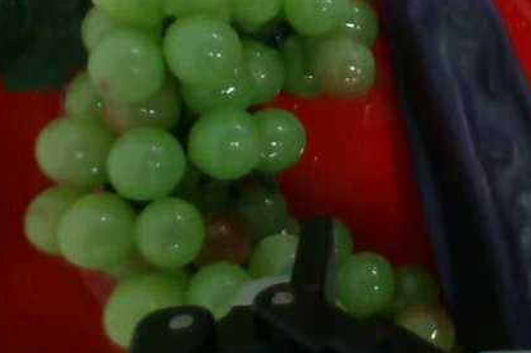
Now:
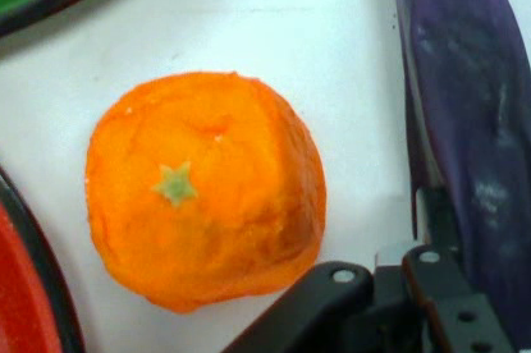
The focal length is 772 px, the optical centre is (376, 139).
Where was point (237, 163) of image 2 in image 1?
out of view
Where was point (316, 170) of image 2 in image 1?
out of view
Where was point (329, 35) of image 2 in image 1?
out of view
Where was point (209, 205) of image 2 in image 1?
out of view
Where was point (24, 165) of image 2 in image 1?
out of view
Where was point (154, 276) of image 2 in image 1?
out of view
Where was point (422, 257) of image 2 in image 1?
on the gripper
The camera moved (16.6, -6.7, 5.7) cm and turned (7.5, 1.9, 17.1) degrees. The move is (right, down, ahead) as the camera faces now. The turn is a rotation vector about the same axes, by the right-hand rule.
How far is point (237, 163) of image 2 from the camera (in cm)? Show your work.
In image 1: out of view, so can't triangulate
Estimated depth ≈ 18.1 cm
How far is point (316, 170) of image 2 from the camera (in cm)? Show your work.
In image 1: out of view, so can't triangulate
Estimated depth ≈ 21.7 cm
